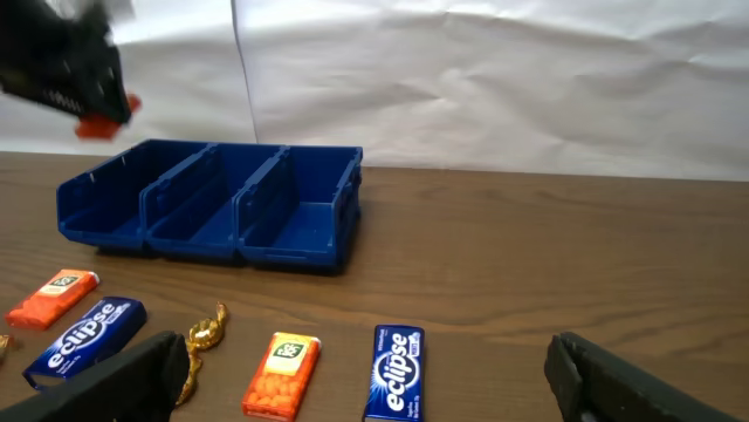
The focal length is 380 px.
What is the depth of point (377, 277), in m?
0.39
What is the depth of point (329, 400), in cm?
27.0
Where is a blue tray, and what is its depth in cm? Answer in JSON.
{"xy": [191, 199], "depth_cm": 44.3}
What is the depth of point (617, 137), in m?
0.56
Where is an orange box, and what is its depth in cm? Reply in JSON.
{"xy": [276, 388], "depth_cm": 26.3}
